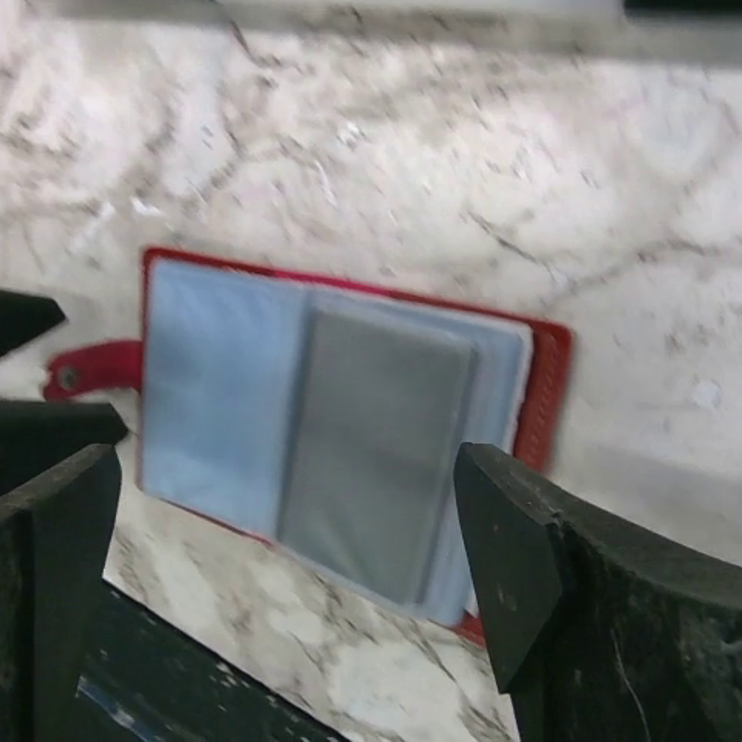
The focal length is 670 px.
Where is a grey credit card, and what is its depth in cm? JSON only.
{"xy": [388, 370], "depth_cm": 20.6}
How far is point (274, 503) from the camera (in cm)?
24.0
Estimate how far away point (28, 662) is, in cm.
10.0
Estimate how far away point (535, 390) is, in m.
0.20
